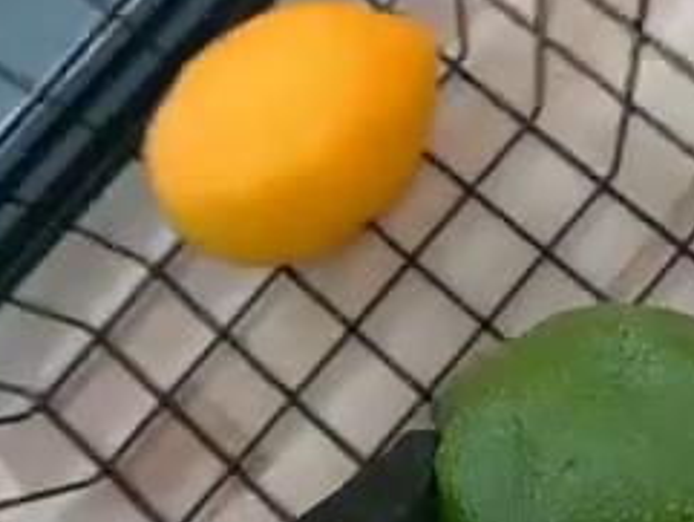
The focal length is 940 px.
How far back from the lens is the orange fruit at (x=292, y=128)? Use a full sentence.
Along the camera's viewing axis, the orange fruit at (x=292, y=128) is 22.7 cm out.
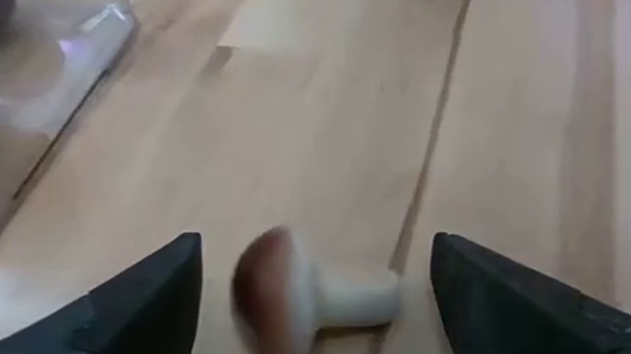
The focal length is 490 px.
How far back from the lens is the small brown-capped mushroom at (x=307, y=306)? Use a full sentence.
Along the camera's viewing axis, the small brown-capped mushroom at (x=307, y=306) is 9.4 cm out.
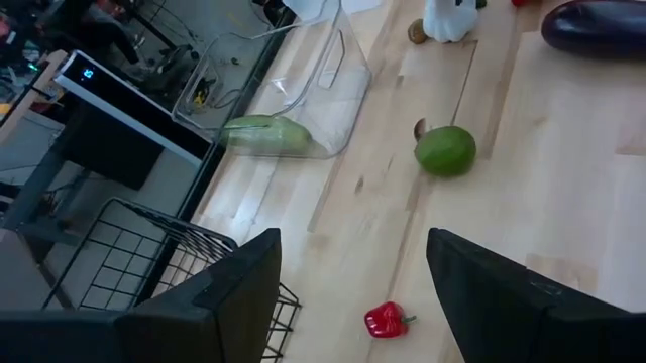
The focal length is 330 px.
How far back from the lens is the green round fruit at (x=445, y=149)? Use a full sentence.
Along the camera's viewing axis, the green round fruit at (x=445, y=149) is 28.8 cm out.
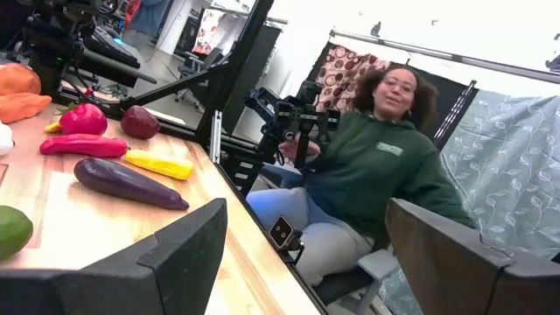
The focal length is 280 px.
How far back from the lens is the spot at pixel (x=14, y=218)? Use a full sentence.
Along the camera's viewing axis, the spot at pixel (x=14, y=218) is 24.8 cm out.
